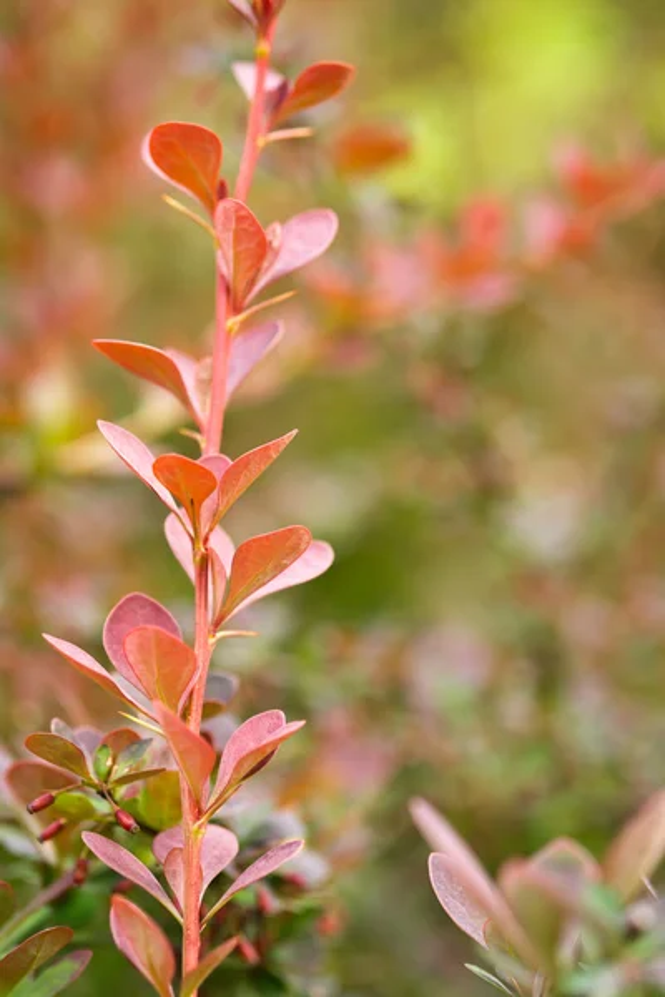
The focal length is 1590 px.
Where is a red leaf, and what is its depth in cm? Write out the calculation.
Pixel: (240, 248)
Edge pixels: (233, 198), (241, 309)
Apparent size = sqrt((241 - 233)**2 + (309 - 198)**2) = 111 px
Physical size ~ 2.1 cm
Depth = focal length * physical size / apparent size = 1590 * 2.1 / 111 = 30.1 cm
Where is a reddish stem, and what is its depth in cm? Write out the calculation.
Pixel: (201, 560)
Edge pixels: (188, 966), (268, 35)
Apparent size = sqrt((268 - 188)**2 + (966 - 35)**2) = 934 px
Physical size ~ 17.8 cm
Depth = focal length * physical size / apparent size = 1590 * 17.8 / 934 = 30.3 cm
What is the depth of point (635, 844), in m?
0.286
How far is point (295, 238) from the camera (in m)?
0.323
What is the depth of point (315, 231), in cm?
32.3
